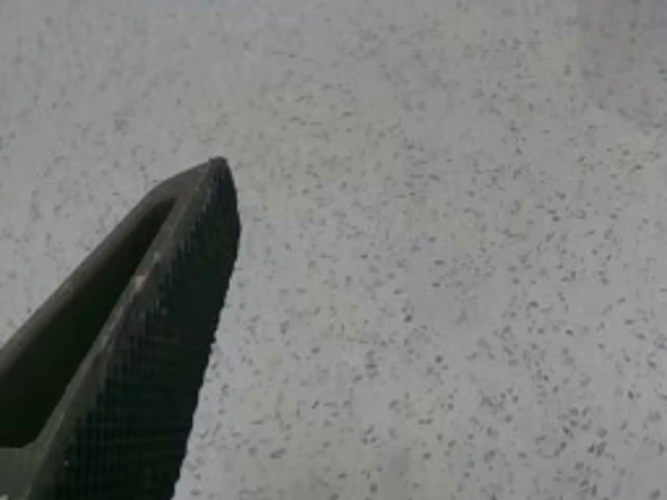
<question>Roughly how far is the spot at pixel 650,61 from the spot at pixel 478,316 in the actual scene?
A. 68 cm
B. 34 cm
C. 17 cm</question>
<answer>C.</answer>
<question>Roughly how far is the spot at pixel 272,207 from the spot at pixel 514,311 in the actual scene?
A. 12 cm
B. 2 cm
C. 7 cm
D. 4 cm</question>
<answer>A.</answer>
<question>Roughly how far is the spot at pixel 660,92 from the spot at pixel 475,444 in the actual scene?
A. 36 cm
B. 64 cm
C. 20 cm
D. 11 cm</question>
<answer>C.</answer>
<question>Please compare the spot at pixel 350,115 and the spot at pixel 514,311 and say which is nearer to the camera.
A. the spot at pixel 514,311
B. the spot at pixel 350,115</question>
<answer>A.</answer>
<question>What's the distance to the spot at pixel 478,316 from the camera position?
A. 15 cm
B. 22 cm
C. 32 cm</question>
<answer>C.</answer>
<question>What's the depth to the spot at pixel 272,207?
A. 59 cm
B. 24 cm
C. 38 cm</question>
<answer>C.</answer>
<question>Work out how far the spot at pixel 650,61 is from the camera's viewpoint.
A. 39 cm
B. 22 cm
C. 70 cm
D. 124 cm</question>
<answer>A.</answer>
